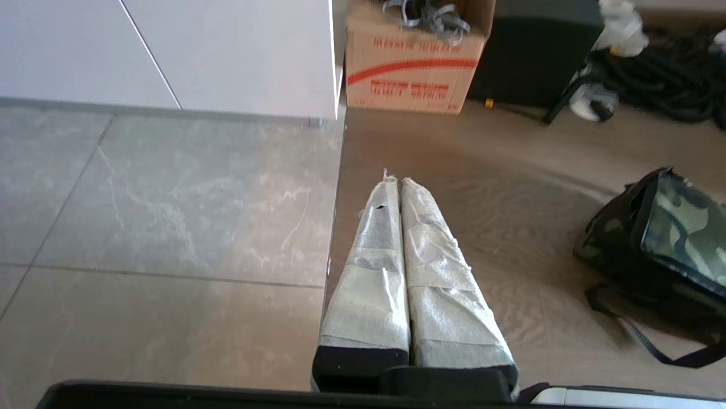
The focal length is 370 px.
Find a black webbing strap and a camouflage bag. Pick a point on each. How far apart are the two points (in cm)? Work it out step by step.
Black webbing strap: at (706, 355), depth ~ 63.1 cm
Camouflage bag: at (651, 242), depth ~ 62.7 cm
Gap in the image plane ~ 21.9 cm
Depth gap = 63.1 - 62.7 = 0.4 cm
Straight-line distance = sqrt(gap in the image plane**2 + depth gap**2) = sqrt(21.9**2 + 0.4**2) = 21.9 cm
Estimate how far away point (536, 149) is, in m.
0.940
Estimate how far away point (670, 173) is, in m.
0.713
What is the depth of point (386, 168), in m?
0.903
